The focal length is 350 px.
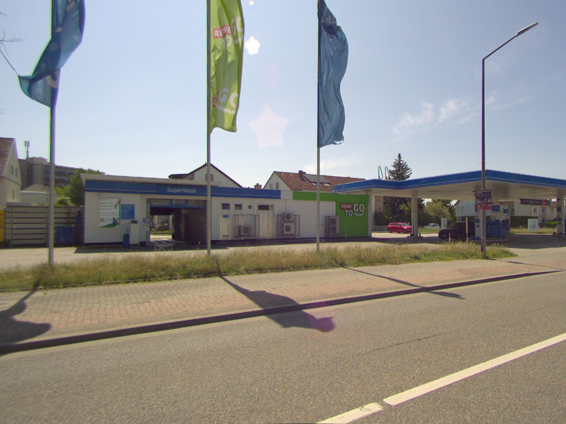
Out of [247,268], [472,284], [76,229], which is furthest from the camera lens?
[76,229]

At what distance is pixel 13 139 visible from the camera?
4818cm

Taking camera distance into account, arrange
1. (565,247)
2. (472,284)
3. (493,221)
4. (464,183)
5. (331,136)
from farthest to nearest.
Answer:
(493,221) → (464,183) → (565,247) → (331,136) → (472,284)

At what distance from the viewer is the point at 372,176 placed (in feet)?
97.5

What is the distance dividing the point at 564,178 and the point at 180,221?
3442 cm

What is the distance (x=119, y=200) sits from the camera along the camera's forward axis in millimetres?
22849

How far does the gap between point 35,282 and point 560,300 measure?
10735 mm

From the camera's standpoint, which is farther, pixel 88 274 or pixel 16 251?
pixel 16 251

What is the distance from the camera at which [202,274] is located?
9290 mm

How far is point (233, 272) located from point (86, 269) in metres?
3.49

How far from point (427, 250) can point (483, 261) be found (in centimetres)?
262

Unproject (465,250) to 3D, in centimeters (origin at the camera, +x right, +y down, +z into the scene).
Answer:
(794, 162, 1464)

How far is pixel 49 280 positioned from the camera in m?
7.98

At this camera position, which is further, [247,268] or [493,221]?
[493,221]

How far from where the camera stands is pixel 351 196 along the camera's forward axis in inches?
1221

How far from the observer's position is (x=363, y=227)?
31698mm

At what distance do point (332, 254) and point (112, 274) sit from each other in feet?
21.5

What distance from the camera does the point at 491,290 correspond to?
24.0ft

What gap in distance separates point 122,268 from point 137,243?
571 inches

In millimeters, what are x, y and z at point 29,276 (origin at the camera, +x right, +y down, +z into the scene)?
(-5569, 1371, 8107)

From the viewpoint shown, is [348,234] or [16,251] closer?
[16,251]

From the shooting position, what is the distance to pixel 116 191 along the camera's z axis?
22807mm

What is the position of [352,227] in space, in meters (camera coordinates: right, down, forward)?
(6.31, 1.32, 31.17)
